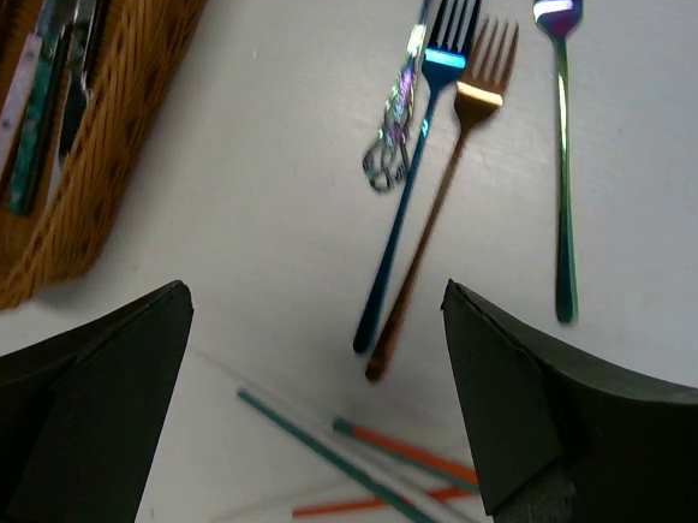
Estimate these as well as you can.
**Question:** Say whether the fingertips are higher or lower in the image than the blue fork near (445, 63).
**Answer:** The fingertips are lower in the image.

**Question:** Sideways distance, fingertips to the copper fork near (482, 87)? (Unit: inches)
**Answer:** Estimate: 3.2 inches to the right.

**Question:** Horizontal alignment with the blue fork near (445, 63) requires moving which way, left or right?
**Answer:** Right, no doubt.

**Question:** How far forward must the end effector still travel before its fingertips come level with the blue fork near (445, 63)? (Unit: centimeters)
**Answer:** That'd be 15.2 centimeters.

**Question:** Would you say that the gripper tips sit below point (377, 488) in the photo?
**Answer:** No.

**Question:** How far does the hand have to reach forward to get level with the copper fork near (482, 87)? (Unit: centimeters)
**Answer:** 13.5 centimeters ahead.

